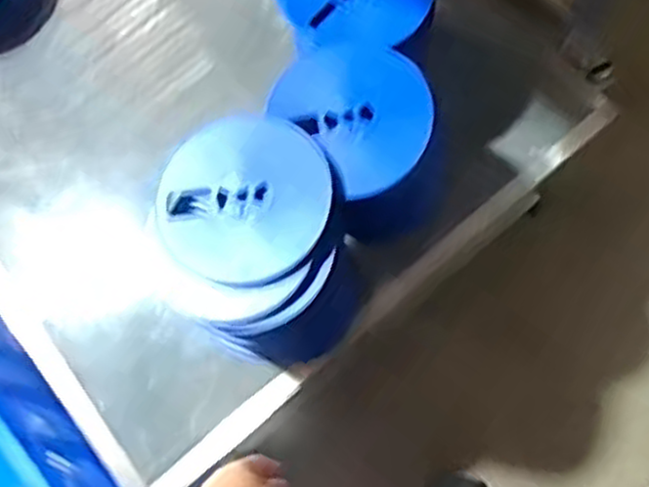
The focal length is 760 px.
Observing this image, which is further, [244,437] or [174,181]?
[244,437]

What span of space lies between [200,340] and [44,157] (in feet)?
1.18

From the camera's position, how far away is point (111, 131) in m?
1.10

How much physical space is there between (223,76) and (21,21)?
11.87 inches

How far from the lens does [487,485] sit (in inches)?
52.57

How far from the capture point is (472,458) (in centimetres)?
134.1

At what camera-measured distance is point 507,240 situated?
4.291 feet

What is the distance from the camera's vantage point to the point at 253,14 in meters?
1.11

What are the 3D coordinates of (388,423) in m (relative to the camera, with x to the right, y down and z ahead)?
(0.115, 0.307, 1.333)

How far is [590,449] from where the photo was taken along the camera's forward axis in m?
1.32

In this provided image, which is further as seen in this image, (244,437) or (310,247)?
(244,437)

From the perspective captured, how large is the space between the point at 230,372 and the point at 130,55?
491 millimetres

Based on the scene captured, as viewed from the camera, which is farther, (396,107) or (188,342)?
(188,342)

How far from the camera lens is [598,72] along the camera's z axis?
135.4cm

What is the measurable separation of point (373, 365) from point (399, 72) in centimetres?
64.2

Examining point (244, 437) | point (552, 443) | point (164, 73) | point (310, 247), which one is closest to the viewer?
point (310, 247)

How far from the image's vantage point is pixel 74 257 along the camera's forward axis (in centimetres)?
115.8

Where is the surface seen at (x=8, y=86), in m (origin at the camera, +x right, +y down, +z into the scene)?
(-0.450, -0.229, 1.131)

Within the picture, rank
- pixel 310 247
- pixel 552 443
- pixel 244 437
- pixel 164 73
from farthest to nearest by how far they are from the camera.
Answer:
pixel 552 443, pixel 164 73, pixel 244 437, pixel 310 247

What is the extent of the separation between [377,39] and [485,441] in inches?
31.58

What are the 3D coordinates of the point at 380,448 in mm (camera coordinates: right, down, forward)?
(102, 347, 1330)

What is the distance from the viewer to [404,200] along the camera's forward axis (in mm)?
986

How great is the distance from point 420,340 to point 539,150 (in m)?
0.46
